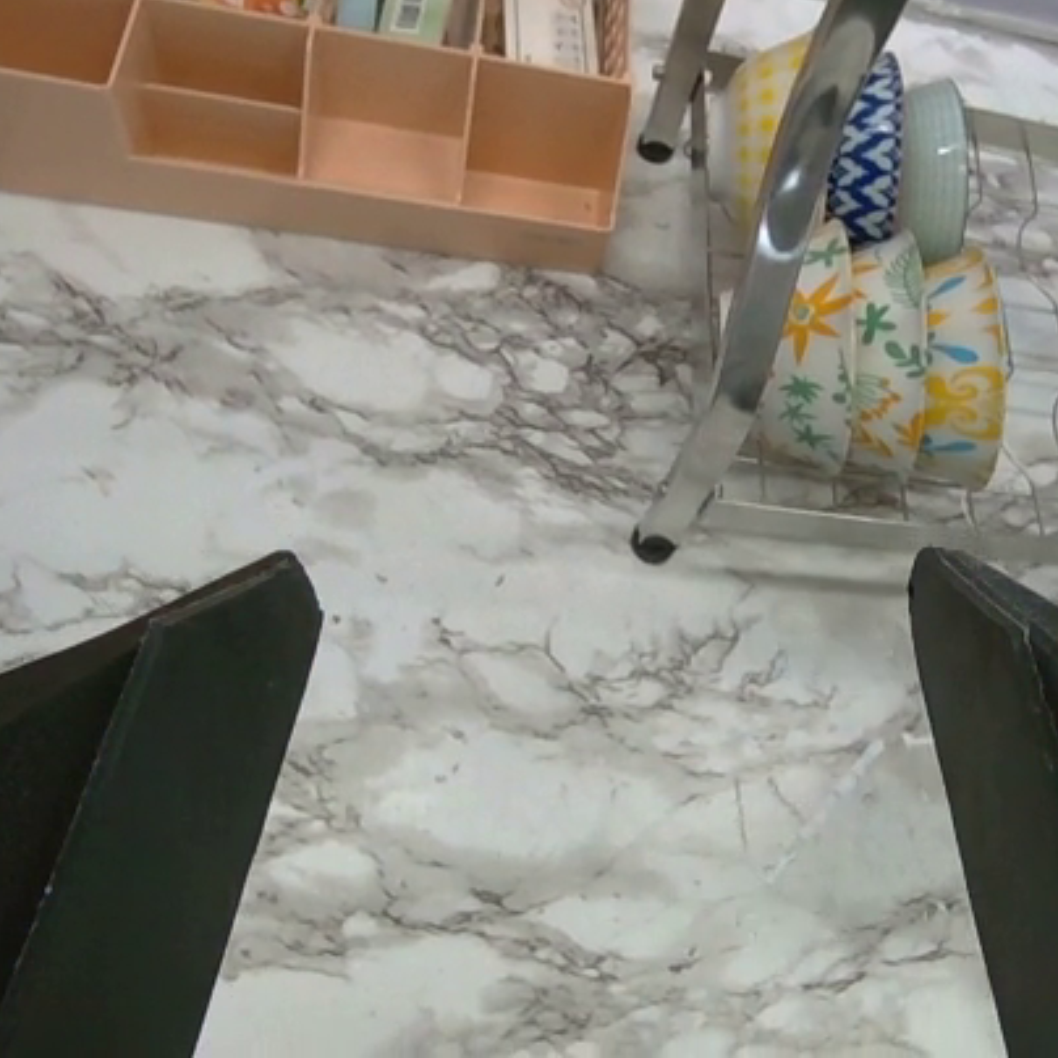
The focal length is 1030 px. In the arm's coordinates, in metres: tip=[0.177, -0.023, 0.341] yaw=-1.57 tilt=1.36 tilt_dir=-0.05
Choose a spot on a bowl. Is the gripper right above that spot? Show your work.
Bowl: pixel (933, 200)
Spot straight below the gripper: (457, 837)
Gap right in the image ~ 0.202 m
Gap up in the image ~ 0.290 m
Image right, in the arm's axes = (cos(yaw), sin(yaw)) = (cos(-1.57), sin(-1.57)) = (0.001, -1.000)
Image up, in the arm's axes = (-sin(yaw), cos(yaw)) = (1.000, 0.001)
Move = gap right * image right + gap up * image up = 0.202 * (0.001, -1.000) + 0.290 * (1.000, 0.001) = (0.290, -0.202) m
New position = tip + move = (0.177, -0.023) + (0.290, -0.202) = (0.467, -0.225) m
Length of the move = sqrt(0.290**2 + (-0.202)**2) = 0.353 m
Lined up (within 0.02 m)? 0.353 >= 0.02, so no
